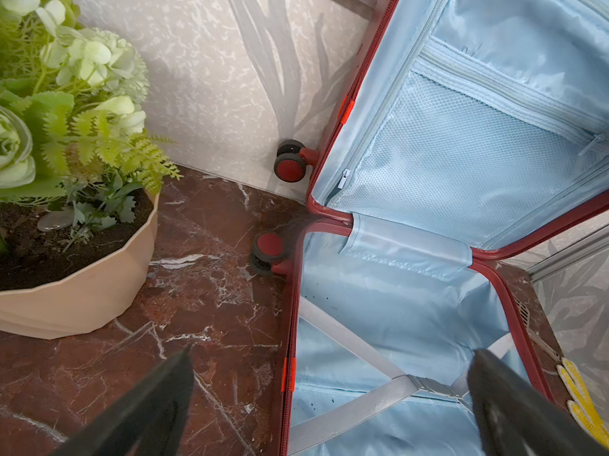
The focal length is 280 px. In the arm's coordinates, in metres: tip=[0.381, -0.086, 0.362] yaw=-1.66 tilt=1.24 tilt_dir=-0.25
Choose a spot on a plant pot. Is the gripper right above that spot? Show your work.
Plant pot: pixel (67, 307)
Spot straight below the gripper: (215, 443)
Error right in the picture ≈ -0.163 m
Error up in the picture ≈ 0.079 m
Picture right, in the arm's axes = (cos(yaw), sin(yaw)) = (cos(-1.66), sin(-1.66)) = (-0.089, -0.996)
Picture up, in the arm's axes = (-sin(yaw), cos(yaw)) = (0.996, -0.089)
Move = error right * picture right + error up * picture up = -0.163 * (-0.089, -0.996) + 0.079 * (0.996, -0.089) = (0.093, 0.155) m
Goal = tip + move = (0.381, -0.086) + (0.093, 0.155) = (0.474, 0.069) m
Distance to move = sqrt(0.093^2 + 0.155^2) = 0.181 m
Lined up (within 0.02 m)? 0.181 >= 0.02, so no
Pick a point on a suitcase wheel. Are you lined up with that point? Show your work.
Suitcase wheel: pixel (289, 146)
Spot straight below the gripper: (215, 443)
Error right in the picture ≈ 0.013 m
Error up in the picture ≈ 0.386 m
Picture right, in the arm's axes = (cos(yaw), sin(yaw)) = (cos(-1.66), sin(-1.66)) = (-0.089, -0.996)
Picture up, in the arm's axes = (-sin(yaw), cos(yaw)) = (0.996, -0.089)
Move = error right * picture right + error up * picture up = 0.013 * (-0.089, -0.996) + 0.386 * (0.996, -0.089) = (0.383, -0.047) m
Goal = tip + move = (0.381, -0.086) + (0.383, -0.047) = (0.764, -0.133) m
Distance to move = sqrt(0.383^2 + (-0.047)^2) = 0.386 m
Lined up (within 0.02 m)? 0.386 >= 0.02, so no
